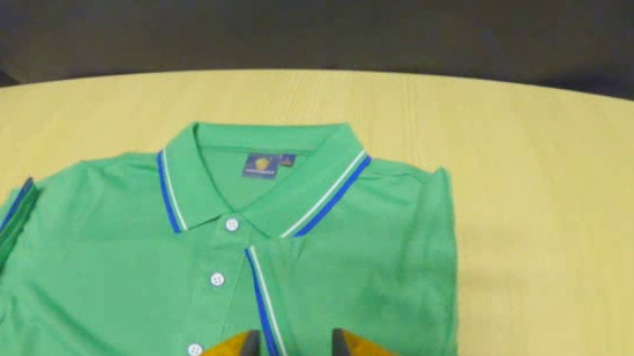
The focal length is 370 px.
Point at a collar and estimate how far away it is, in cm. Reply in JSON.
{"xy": [285, 210], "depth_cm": 26.8}
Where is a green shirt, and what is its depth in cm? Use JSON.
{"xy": [219, 237], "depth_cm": 25.5}
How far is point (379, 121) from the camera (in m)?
0.337
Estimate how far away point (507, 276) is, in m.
0.208
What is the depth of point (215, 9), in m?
0.355
